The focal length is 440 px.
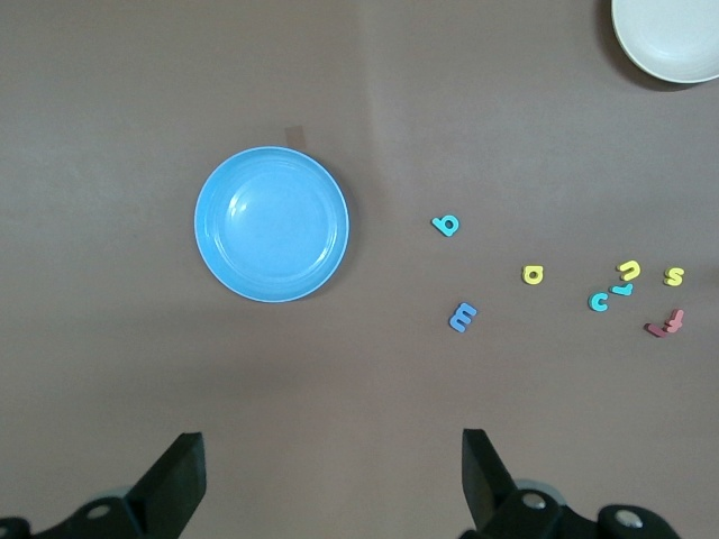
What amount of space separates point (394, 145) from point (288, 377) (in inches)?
13.63

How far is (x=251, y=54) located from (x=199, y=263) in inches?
10.98

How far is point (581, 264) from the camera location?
580mm

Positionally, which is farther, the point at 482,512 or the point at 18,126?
the point at 18,126

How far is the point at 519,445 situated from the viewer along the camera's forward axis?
0.61m

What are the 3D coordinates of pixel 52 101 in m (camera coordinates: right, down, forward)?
(-0.404, -0.225, 0.562)

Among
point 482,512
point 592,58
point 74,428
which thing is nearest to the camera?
point 482,512

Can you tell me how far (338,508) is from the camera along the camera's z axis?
0.63 metres

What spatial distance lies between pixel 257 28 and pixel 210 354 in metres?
0.43

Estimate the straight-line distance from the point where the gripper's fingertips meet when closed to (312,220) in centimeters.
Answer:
43.3

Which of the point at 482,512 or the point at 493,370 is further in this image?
the point at 493,370

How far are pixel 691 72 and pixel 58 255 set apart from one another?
2.791 ft

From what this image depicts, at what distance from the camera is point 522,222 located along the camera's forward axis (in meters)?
0.57

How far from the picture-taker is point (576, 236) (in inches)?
22.63

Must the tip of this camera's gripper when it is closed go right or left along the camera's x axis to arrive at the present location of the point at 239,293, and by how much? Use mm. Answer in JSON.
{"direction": "left", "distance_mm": 150}

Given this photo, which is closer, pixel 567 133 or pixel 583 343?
pixel 567 133

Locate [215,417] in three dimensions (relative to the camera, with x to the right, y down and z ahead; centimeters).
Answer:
(-21.0, 20.2, 61.5)

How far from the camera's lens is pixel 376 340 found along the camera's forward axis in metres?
0.60

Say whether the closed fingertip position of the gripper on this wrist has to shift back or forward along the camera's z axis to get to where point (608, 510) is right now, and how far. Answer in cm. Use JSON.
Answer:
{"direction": "back", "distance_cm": 6.4}

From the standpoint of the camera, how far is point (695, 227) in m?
0.57

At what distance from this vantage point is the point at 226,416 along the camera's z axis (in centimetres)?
61.5

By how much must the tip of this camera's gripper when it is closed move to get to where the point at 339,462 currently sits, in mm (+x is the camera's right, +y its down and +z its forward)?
(-23, 207, 457)

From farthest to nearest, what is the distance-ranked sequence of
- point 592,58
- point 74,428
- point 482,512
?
point 74,428 > point 592,58 > point 482,512

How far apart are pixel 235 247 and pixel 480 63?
395mm

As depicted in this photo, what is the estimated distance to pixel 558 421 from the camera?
609mm

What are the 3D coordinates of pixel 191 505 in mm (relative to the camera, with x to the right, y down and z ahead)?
(-54, 73, 137)

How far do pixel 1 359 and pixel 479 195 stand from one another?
69.8 centimetres
